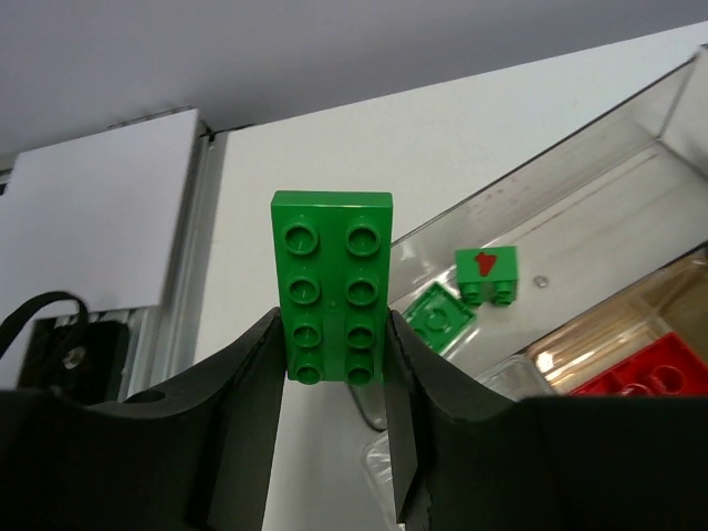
- The red brick at (647, 376) and the tray at (620, 177): which one is nearer to the camera?
- the red brick
- Does the point at (240, 31) fall at a range of less than 0.2 m from the camera? Return a boolean.
- false
- is the long green brick at (332, 260) more distant from the lens than the point at (606, 250)
Return a boolean.
- false
